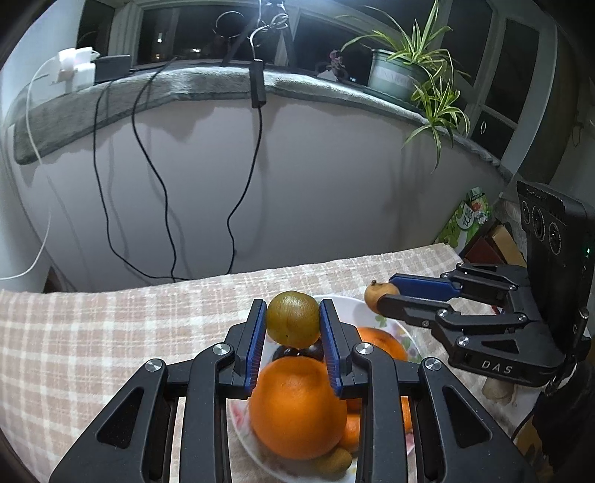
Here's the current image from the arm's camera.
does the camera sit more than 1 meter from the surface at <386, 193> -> nope
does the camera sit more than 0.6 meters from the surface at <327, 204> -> nope
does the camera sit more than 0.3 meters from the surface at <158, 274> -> yep
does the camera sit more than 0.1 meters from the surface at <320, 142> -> yep
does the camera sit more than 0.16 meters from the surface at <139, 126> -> yep
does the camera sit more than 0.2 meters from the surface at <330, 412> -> nope
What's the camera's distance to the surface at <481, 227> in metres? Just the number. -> 0.58
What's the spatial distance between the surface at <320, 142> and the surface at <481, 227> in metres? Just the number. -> 0.64
